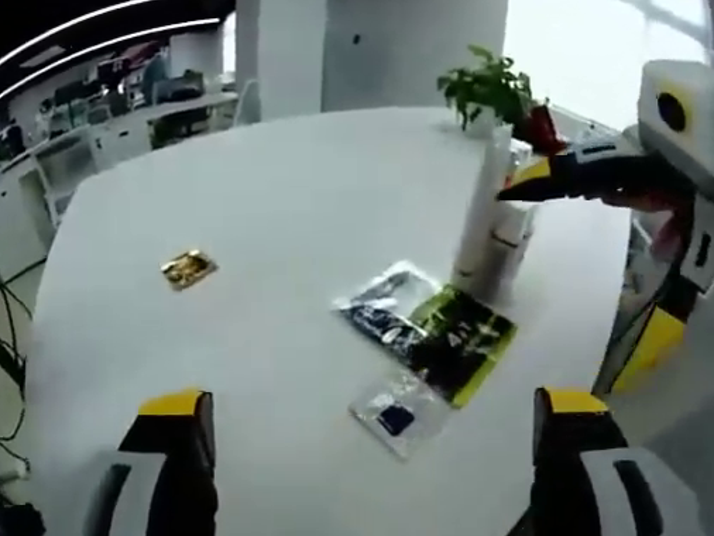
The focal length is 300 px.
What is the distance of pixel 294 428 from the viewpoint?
8.02 inches

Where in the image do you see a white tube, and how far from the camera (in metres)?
[486,205], 0.251 metres

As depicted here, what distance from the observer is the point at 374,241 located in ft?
1.309

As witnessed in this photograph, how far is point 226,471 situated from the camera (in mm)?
168

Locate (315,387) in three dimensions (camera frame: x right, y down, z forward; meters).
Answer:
(-0.035, 0.099, 0.234)

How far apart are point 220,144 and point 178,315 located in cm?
68.0

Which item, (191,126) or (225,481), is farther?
(191,126)

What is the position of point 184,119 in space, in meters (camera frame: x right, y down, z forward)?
(-1.937, -1.614, 2.606)

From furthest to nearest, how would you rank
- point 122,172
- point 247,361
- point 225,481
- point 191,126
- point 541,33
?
point 191,126 → point 541,33 → point 122,172 → point 247,361 → point 225,481

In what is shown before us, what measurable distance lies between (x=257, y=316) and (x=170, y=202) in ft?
1.204

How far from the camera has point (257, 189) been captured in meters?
0.521

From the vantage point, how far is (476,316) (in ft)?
0.953

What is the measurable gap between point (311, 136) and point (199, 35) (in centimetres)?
577.1

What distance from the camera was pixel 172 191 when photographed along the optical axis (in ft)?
1.721

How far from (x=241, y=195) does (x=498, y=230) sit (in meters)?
0.430

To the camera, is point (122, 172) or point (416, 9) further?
point (416, 9)

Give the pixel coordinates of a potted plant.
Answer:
(486, 85)

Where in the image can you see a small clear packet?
[397, 415]

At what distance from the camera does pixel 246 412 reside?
0.689 ft

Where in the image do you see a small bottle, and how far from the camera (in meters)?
(519, 220), 0.248 meters

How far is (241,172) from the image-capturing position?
0.587 metres
